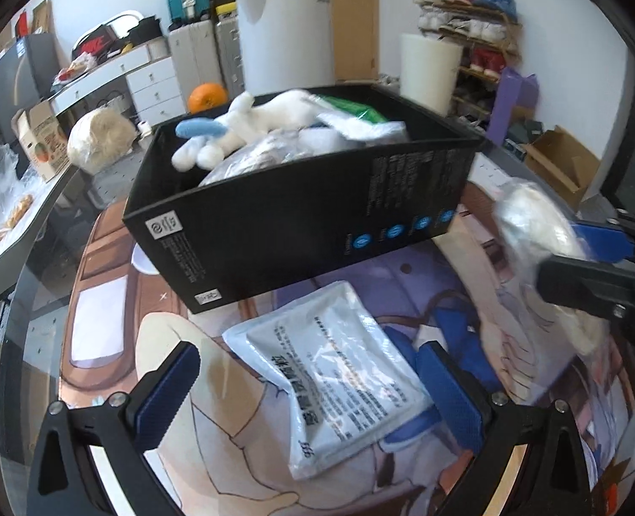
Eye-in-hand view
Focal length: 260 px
Work out how far point (519, 312) is from the camera's viewpoint.
Answer: about 12.6cm
Work out how far point (323, 75) is from the camera's viewpoint.
Answer: about 31.2cm
Work out how far point (214, 193) is from the camera's viewpoint.
Answer: about 8.6cm
Work out how far point (97, 338) is from the camera's viewpoint.
Answer: about 11.9cm
